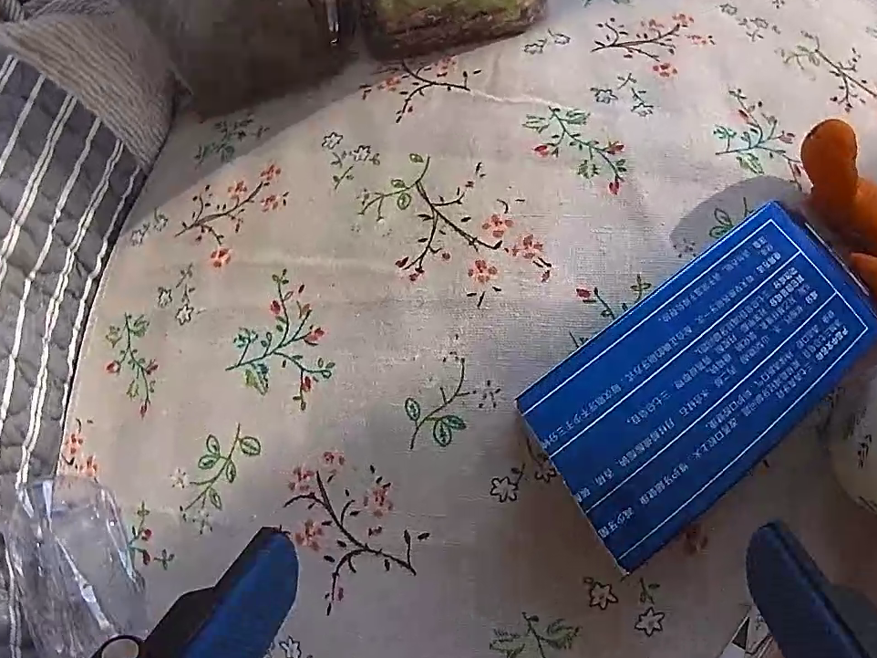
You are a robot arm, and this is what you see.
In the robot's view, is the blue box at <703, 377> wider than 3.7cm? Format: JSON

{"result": true}

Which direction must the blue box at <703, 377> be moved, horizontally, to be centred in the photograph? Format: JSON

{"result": "left"}

